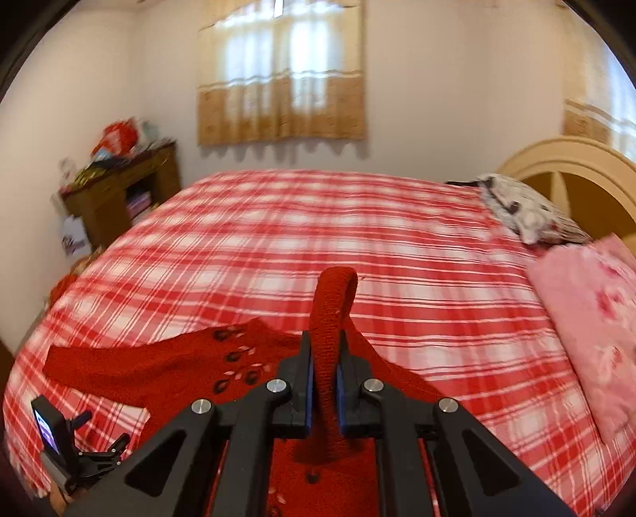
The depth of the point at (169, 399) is 30.2 cm.
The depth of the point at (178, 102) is 162.5 cm.
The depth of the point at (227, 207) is 86.7 cm.
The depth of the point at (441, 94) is 138.8 cm.
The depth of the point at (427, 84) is 136.6 cm.
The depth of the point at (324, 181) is 108.8 cm.
